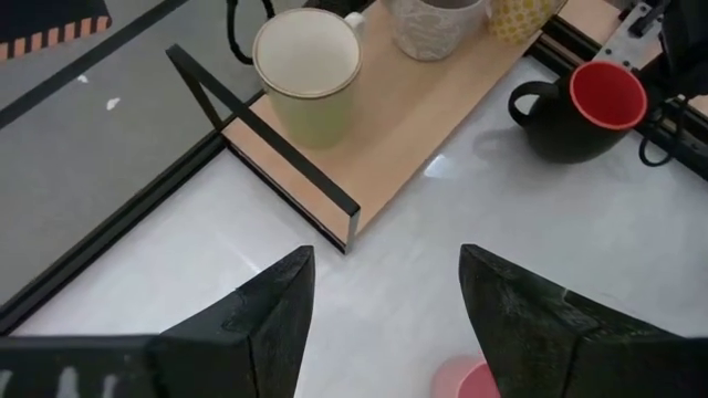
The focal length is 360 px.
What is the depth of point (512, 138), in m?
0.487
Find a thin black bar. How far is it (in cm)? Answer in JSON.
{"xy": [190, 70], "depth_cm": 28.1}
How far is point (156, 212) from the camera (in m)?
0.422
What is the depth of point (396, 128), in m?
0.425
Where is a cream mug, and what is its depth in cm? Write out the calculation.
Pixel: (308, 53)
Edge pixels: (257, 71), (353, 82)
Size in the image = √((353 − 257)² + (82 − 71)²) = 97 px
True size ≈ 8.6 cm
Distance = focal length × true size / size in the image = 360 × 8.6 / 97 = 31.9 cm
